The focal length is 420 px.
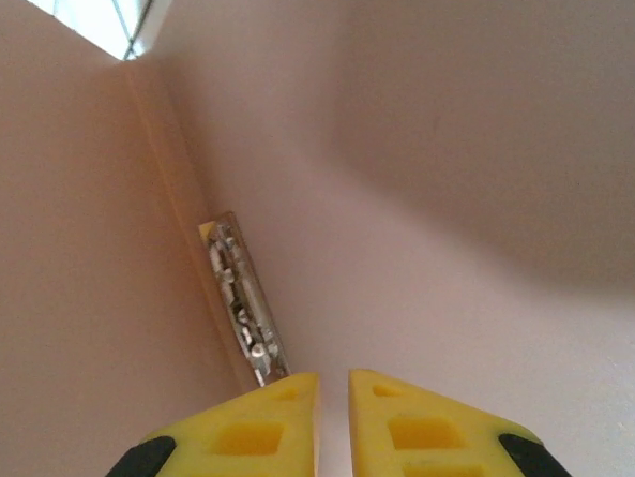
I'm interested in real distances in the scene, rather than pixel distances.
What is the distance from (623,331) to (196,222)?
8.40 inches

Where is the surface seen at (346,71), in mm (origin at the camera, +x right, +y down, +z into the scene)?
(9, -53, 135)

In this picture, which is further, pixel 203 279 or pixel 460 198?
pixel 203 279

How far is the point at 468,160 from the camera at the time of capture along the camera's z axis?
112 millimetres

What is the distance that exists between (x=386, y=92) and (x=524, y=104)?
0.137 feet

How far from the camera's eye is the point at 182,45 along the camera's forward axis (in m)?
0.214

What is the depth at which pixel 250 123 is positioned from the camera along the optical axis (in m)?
0.187

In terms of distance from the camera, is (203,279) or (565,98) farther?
(203,279)

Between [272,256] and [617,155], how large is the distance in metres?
0.152

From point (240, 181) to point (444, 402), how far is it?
0.528ft

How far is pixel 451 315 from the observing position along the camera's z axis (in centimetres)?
13.3

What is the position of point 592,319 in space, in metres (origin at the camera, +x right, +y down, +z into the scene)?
(0.066, 0.020, 0.100)

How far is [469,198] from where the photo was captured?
4.54 inches

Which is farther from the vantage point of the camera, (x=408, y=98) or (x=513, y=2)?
(x=408, y=98)

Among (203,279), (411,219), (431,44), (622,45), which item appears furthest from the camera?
(203,279)

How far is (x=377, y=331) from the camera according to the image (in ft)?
0.538

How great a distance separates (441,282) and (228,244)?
13.6 cm

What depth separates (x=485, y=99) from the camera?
0.103 meters

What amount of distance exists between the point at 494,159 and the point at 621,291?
4.2 centimetres

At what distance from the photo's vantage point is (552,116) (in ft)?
0.304

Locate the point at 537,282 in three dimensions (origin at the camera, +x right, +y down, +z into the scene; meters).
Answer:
(0.057, 0.011, 0.108)

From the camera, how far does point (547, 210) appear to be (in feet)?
0.327

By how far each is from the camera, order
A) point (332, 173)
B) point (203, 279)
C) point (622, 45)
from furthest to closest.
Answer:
point (203, 279) > point (332, 173) > point (622, 45)
